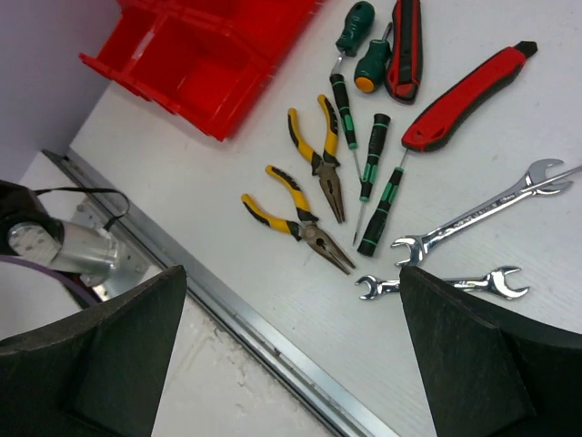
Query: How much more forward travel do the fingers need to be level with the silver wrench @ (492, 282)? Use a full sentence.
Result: The forward offset of the silver wrench @ (492, 282) from the gripper's fingertips along the approach axis is 0.085 m.
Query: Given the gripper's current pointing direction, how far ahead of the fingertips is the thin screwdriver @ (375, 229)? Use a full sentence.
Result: Looking down the gripper's axis, the fingertips are behind the thin screwdriver @ (375, 229) by 0.149 m.
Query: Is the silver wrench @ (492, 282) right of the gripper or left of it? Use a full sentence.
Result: The silver wrench @ (492, 282) is positioned to the gripper's right.
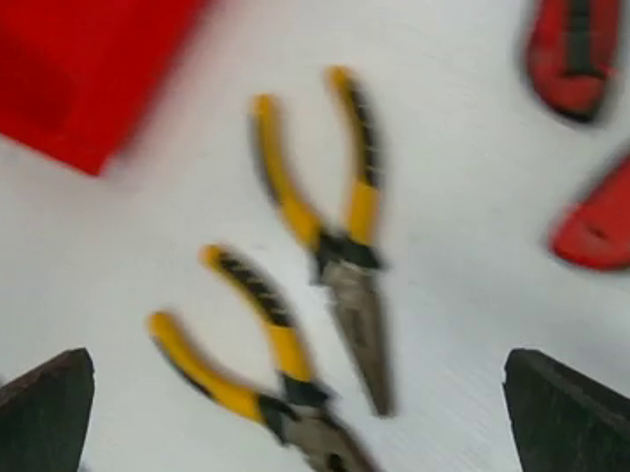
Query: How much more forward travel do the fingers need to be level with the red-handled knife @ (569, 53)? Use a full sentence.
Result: The forward offset of the red-handled knife @ (569, 53) from the gripper's fingertips along the approach axis is 0.162 m.
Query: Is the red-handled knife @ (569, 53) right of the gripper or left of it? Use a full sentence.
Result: The red-handled knife @ (569, 53) is positioned to the gripper's right.
